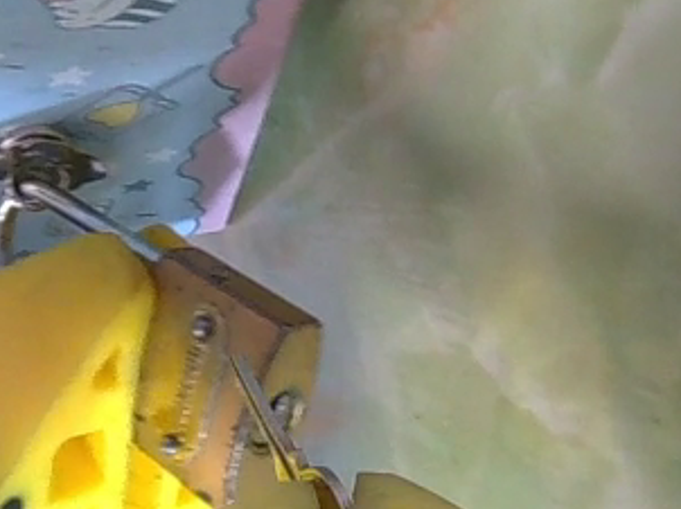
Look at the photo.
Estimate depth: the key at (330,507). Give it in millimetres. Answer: 85 mm.
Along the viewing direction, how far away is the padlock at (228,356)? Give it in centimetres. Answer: 11.9 cm.
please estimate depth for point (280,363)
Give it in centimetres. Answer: 11.7 cm.
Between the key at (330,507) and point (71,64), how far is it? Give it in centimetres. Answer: 7.6 cm.
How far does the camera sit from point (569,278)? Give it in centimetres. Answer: 11.0 cm.
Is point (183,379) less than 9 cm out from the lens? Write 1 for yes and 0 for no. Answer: 0
